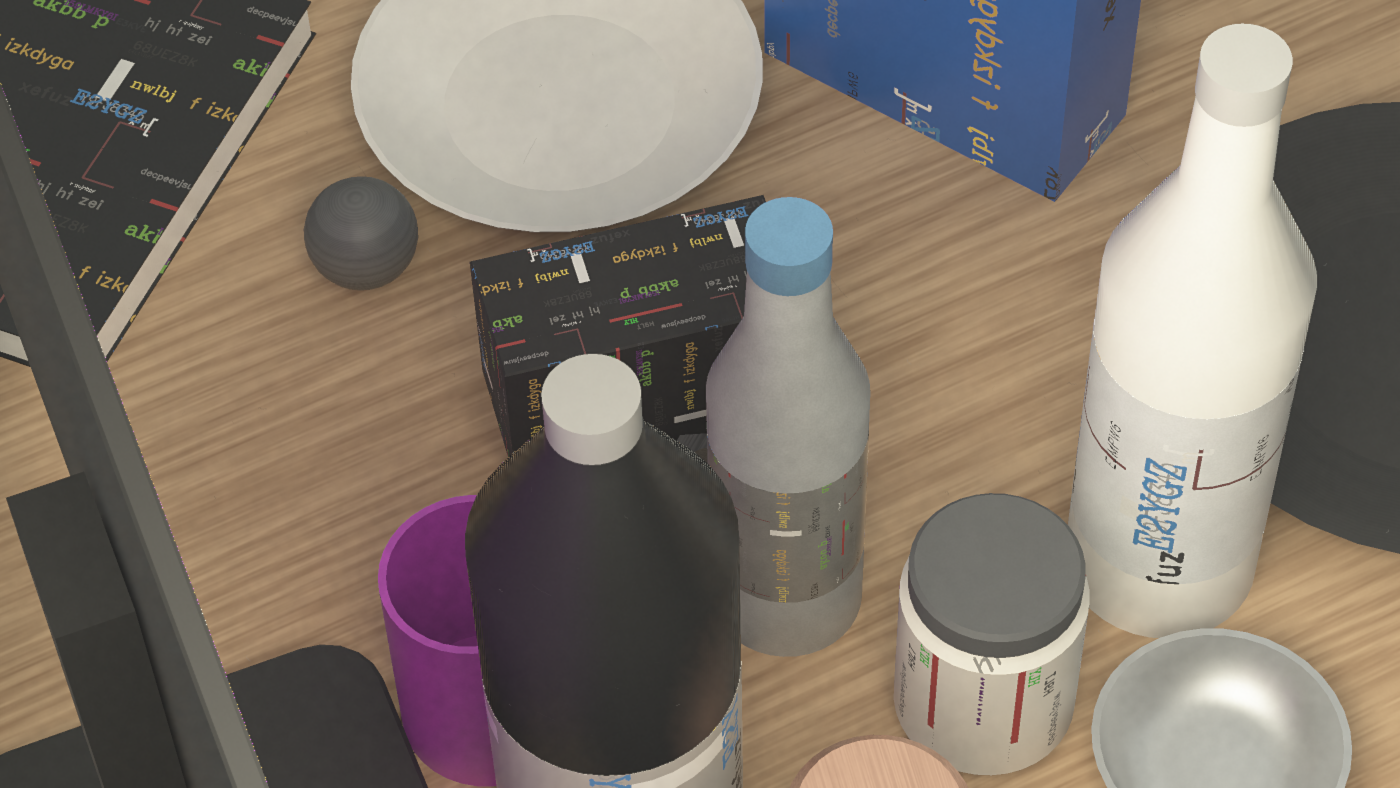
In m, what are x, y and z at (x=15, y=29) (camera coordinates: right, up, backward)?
(-0.303, 0.161, -1.492)

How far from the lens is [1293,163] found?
144.5cm

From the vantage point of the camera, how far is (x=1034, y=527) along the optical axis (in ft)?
4.053

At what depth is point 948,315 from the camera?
55.83 inches

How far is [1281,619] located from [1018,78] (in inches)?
9.95

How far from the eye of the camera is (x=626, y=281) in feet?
4.382

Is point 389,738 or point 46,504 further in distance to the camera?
point 389,738

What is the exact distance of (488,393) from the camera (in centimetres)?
139.9

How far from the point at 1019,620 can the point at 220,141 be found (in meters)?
0.444

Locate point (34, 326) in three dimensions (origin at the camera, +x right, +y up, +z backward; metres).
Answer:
(-0.214, 0.022, -1.086)

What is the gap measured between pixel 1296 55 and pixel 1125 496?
1.066ft

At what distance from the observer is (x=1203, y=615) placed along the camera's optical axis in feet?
4.312

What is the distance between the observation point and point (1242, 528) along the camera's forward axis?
127.3 centimetres

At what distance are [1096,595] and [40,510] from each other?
46.2 cm

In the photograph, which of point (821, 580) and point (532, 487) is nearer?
point (532, 487)

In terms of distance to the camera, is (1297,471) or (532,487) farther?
(1297,471)

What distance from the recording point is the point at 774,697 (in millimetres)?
1312
